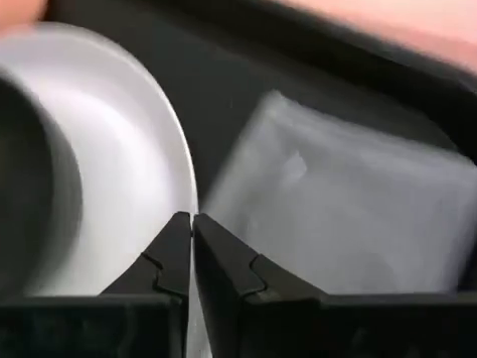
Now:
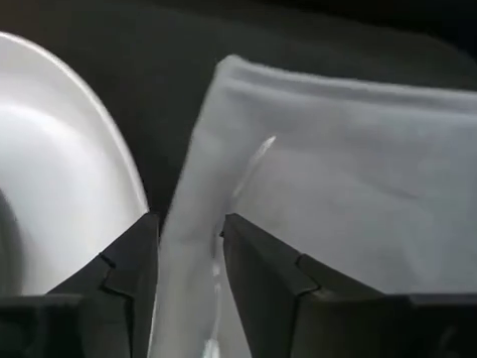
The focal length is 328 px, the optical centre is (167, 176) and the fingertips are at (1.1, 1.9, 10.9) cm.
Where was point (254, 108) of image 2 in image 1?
[291, 141]
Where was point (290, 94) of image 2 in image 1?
[320, 136]
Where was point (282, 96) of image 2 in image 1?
[314, 136]
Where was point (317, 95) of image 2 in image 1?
[339, 140]
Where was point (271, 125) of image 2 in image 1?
[302, 155]
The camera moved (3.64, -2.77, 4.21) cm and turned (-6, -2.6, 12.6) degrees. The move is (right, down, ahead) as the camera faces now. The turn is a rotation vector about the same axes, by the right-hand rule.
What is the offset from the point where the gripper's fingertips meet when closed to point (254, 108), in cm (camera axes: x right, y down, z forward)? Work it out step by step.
In image 1: (291, 141)
Lens distortion: small
Without the rotation = (291, 141) rotated by (6, 2.6, -12.6) degrees = (296, 76)
Shift in x = 296 − 254 = 42 px
Pixels from centre = 296 − 167 = 129 px
Depth = (focal length × move right − pixels from centre × move ahead) / shift = (328 × 3.64 − 129 × 4.21) / 42 = (1193.92 − 543.09) / 42 = 650.83 / 42 = 15.5 cm
Right of the camera = (x − centre x) × depth / focal length = (254 − 167) × 15.5 / 328 = 4.1 cm
Down from the camera = (y − centre y) × depth / focal length = (108 − 176) × 15.5 / 328 = -3.2 cm
From the fingertips = (right, down, depth) − fingertips = (4.1, -3.2, 15.5) − (1.1, 1.9, 10.9) = (3.0, -5.1, 4.6) cm
Between the fingers? no
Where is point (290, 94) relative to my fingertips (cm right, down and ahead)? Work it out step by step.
In image 1: (320, 136)
Lens distortion: small
Without the rotation = (320, 136) rotated by (6, 2.6, -12.6) degrees = (325, 64)
Shift in x = 325 − 290 = 35 px
Pixels from centre = 325 − 167 = 158 px
Depth = (focal length × move right − pixels from centre × move ahead) / shift = (328 × 3.64 − 158 × 4.21) / 35 = (1193.92 − 665.18) / 35 = 528.74 / 35 = 15.1 cm
Right of the camera = (x − centre x) × depth / focal length = (290 − 167) × 15.1 / 328 = 5.7 cm
Down from the camera = (y − centre y) × depth / focal length = (94 − 176) × 15.1 / 328 = -3.8 cm
From the fingertips = (right, down, depth) − fingertips = (5.7, -3.8, 15.1) − (1.1, 1.9, 10.9) = (4.6, -5.7, 4.2) cm
Between the fingers? no
